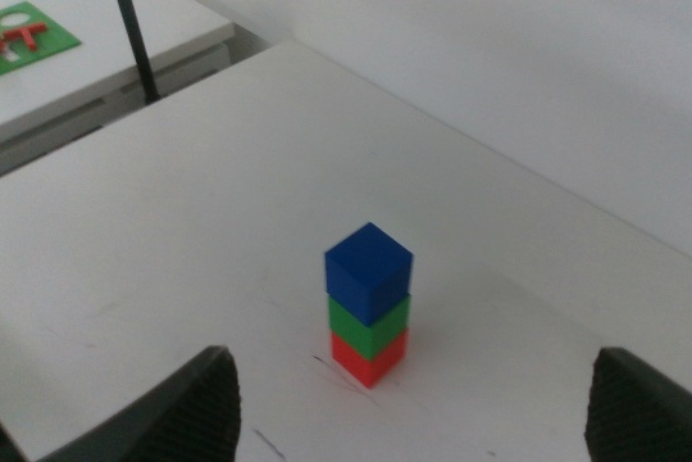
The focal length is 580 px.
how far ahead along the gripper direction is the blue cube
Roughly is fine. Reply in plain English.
Around 0.30 m forward.
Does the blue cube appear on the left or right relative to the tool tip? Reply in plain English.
Left!
